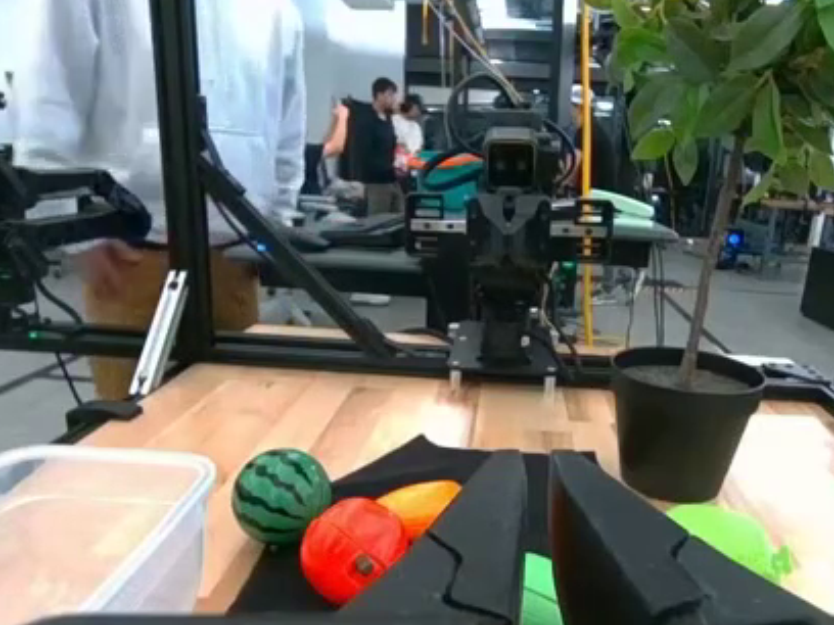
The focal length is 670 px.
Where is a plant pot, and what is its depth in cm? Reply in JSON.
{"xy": [679, 425], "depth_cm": 48.7}
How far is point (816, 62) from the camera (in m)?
0.365
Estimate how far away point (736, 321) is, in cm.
484.2
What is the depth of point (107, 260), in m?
0.823
